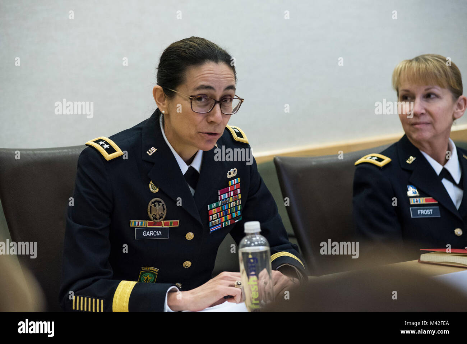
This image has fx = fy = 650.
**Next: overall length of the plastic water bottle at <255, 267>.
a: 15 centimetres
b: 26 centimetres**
a

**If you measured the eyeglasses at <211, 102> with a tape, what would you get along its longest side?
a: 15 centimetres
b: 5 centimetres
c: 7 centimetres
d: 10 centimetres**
a

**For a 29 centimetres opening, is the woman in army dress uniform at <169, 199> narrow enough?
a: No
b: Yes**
a

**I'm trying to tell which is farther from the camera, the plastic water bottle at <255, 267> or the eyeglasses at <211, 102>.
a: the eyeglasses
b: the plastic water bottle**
a

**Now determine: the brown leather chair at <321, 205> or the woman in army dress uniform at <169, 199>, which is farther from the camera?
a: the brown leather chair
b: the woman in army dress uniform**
a

